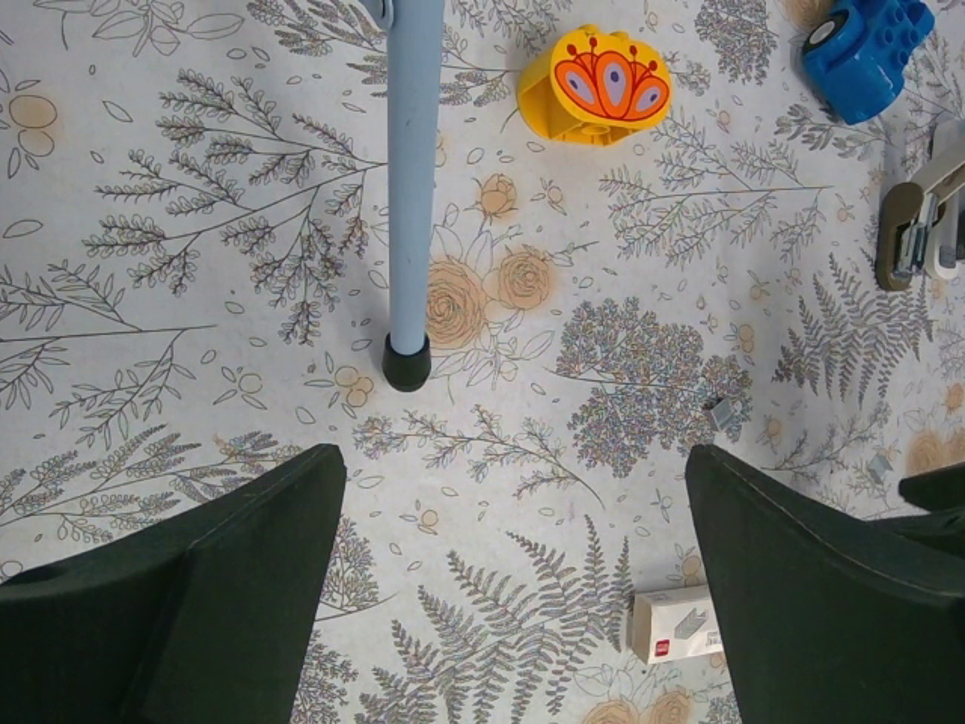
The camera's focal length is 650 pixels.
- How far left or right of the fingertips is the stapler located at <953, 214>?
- 275 millimetres to the right
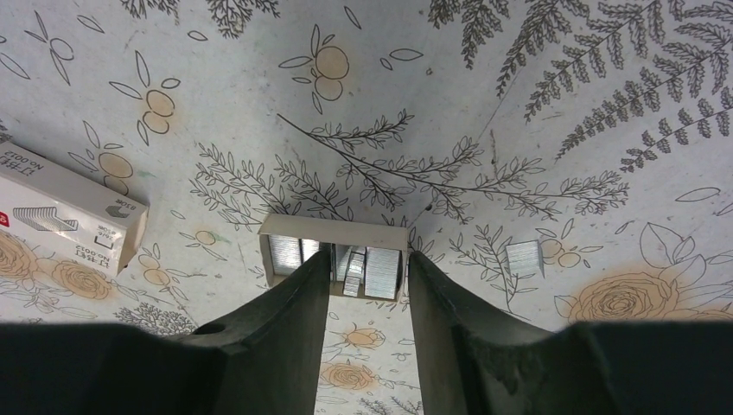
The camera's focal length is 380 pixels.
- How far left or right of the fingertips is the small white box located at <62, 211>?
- 113 millimetres to the left
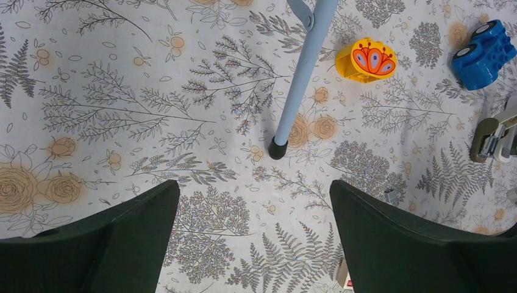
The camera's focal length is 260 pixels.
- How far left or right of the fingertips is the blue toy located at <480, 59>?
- 291 millimetres to the right
